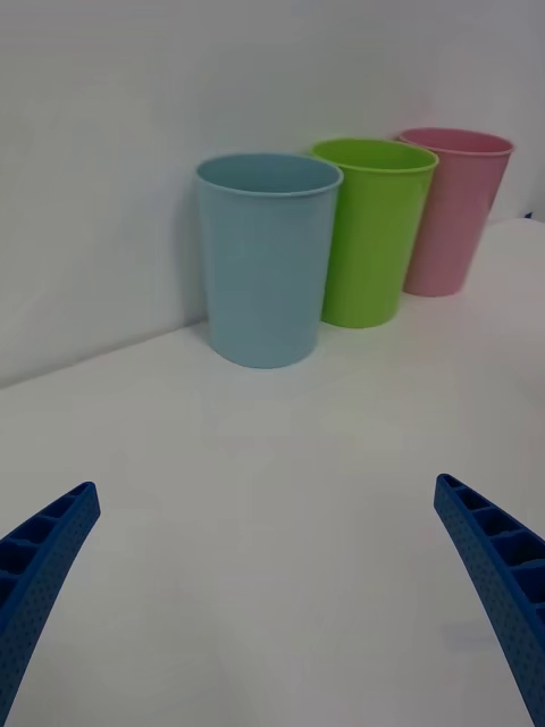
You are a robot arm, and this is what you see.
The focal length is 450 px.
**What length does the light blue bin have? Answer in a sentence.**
The physical length of the light blue bin comes to roughly 26.4 centimetres.

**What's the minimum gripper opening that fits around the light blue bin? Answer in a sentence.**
To fit around the light blue bin, the fingers should spread 14.9 centimetres.

